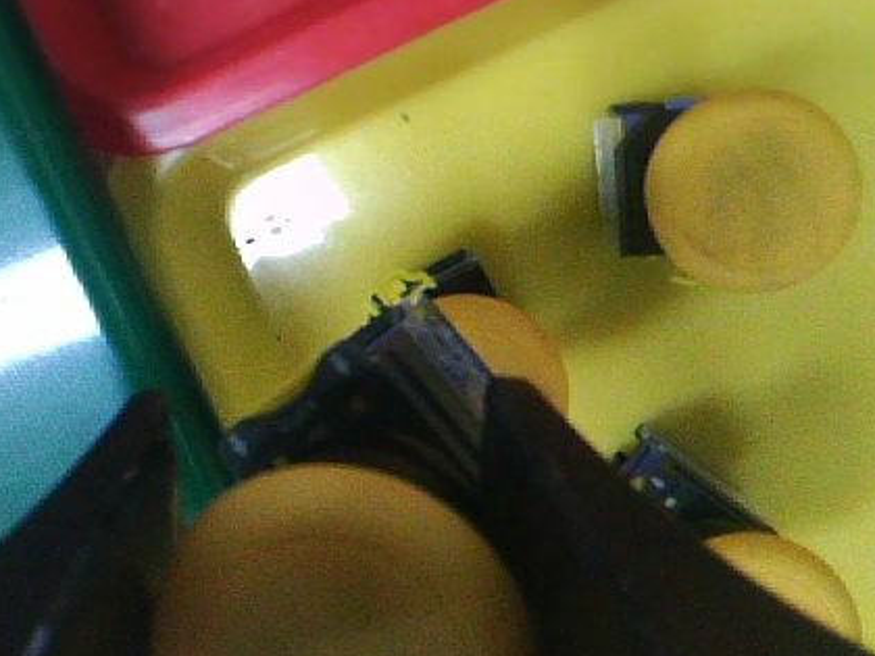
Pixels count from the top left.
What's the grasp width for the yellow button located at column 755, row 190? (in mm) Return JSON.
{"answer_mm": 37}

How far away from the viewer does the yellow button located at column 755, row 190 sit? (in mm) Return JSON.
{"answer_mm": 187}

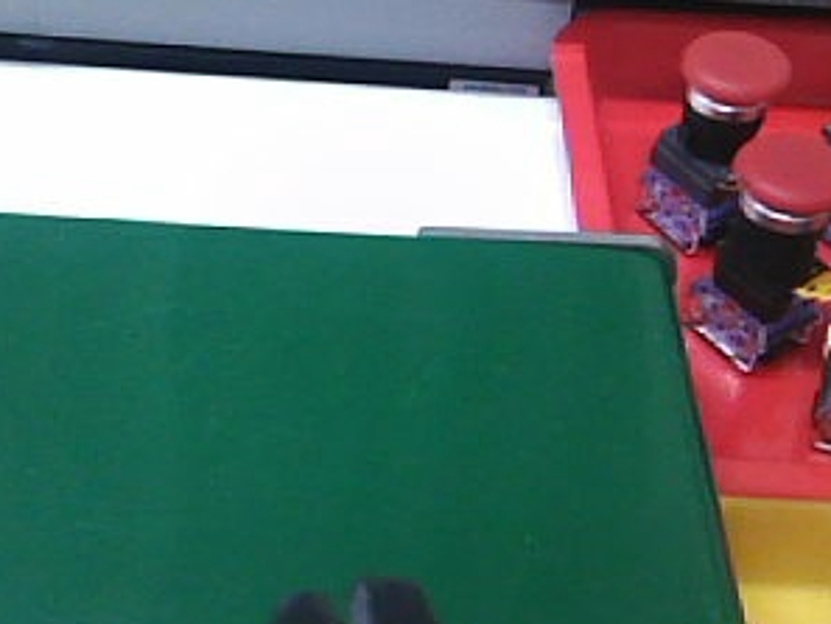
What's the grasp width for the red button located at column 740, row 71? (in mm) Return JSON.
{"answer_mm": 35}

How far away from the viewer does the red button located at column 740, row 71 sit? (in mm) Return JSON.
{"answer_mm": 475}

